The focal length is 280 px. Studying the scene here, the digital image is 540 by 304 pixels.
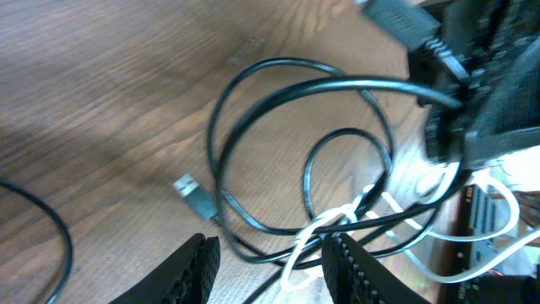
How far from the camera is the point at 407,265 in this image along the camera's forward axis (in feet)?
1.199

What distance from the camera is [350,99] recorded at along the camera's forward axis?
442 mm

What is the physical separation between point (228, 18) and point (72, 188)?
28.8cm

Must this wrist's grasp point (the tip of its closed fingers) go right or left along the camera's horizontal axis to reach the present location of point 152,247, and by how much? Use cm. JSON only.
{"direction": "left", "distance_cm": 10.2}

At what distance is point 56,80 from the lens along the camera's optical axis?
0.817 feet

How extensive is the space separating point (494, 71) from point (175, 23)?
0.340 m

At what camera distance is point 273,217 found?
0.300 meters

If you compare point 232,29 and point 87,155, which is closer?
point 87,155

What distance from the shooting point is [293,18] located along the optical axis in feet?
1.483

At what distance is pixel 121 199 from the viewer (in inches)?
9.38

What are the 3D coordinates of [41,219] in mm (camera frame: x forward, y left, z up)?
(208, 177, -51)

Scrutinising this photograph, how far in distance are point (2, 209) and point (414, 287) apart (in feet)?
1.440

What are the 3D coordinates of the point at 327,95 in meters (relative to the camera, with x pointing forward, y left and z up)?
(0.419, -0.085, 0.087)

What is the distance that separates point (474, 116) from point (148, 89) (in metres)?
0.285

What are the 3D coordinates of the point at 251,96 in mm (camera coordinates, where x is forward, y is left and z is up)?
(349, 26, 71)

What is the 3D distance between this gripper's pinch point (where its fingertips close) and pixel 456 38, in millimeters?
112

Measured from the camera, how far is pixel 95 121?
0.252 m

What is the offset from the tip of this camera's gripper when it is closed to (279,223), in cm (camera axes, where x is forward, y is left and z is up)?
(20.5, -0.9, -4.4)

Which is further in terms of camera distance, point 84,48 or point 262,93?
point 262,93

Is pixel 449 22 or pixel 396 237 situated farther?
pixel 396 237

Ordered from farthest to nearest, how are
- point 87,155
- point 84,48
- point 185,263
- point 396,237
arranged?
1. point 396,237
2. point 84,48
3. point 87,155
4. point 185,263

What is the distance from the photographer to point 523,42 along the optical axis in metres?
0.092

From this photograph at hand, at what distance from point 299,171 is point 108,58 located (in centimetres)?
24.3

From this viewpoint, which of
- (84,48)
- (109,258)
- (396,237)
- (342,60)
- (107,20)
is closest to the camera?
(109,258)

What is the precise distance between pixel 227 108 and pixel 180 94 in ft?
0.181

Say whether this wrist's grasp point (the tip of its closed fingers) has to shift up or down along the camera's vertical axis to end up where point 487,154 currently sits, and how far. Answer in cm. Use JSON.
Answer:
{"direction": "up", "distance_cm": 3.3}

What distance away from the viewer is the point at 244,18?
398 millimetres
